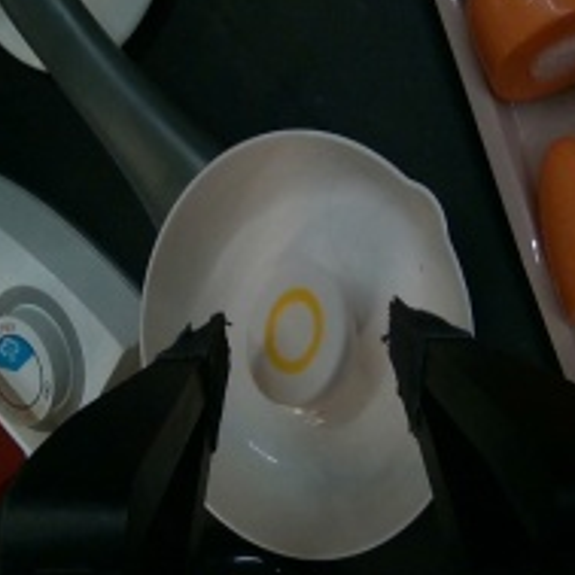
1. Tell me if the white pan at (229, 485) is nearer to the camera than 10 cm. True or false?
False.
2. What's the depth to the grey handle at (83, 56) in cm? Just the number.
18.0
3. depth from camera for the spot at (540, 466)
Answer in cm. Just the number.
7.3
4. Which is further off, the spot at (111, 427) or the spot at (351, 132)?
spot at (351, 132)
5. The spot at (278, 7) is how far from the camera in cm? Just the number.
18.0
6. Tell me the distance between the camera and the spot at (314, 549). Answer in cm. Just the number.
18.2
